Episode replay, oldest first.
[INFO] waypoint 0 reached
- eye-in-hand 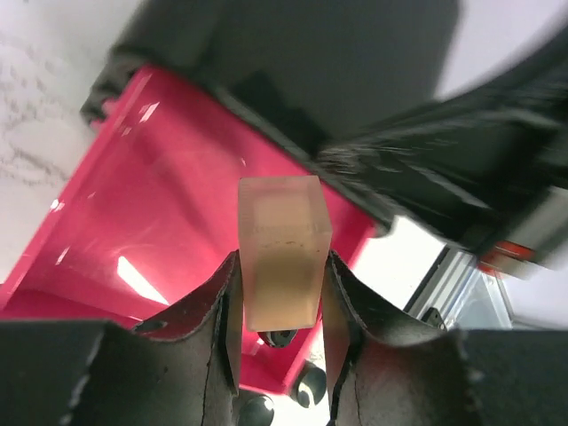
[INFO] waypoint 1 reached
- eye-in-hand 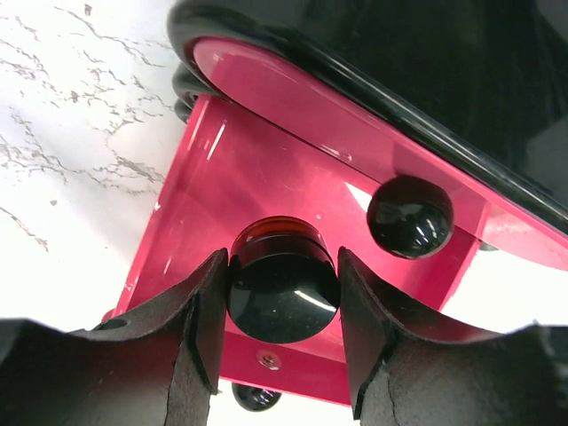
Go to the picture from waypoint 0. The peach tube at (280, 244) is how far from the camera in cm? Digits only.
12.3
